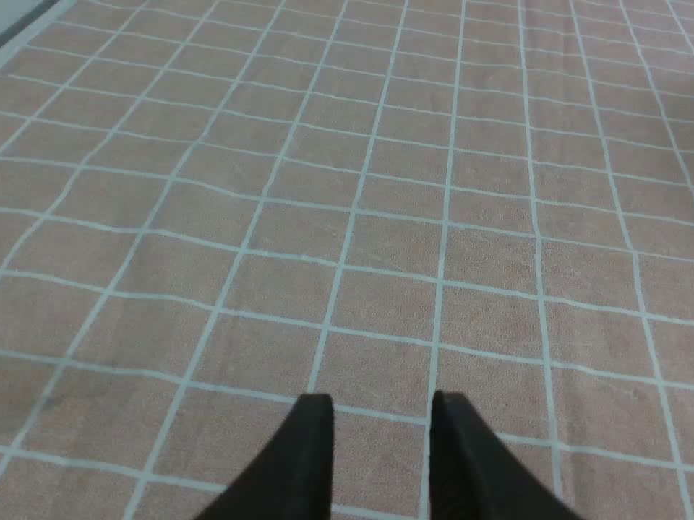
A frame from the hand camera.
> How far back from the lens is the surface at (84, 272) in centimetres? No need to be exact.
About 29cm
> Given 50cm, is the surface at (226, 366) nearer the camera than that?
Yes
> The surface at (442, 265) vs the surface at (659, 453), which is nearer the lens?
The surface at (659, 453)
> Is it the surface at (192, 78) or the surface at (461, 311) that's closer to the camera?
The surface at (461, 311)
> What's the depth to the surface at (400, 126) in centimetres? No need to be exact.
About 41cm
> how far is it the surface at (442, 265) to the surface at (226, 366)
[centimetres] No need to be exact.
About 12cm
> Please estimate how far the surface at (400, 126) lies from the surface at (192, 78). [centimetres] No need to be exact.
About 14cm
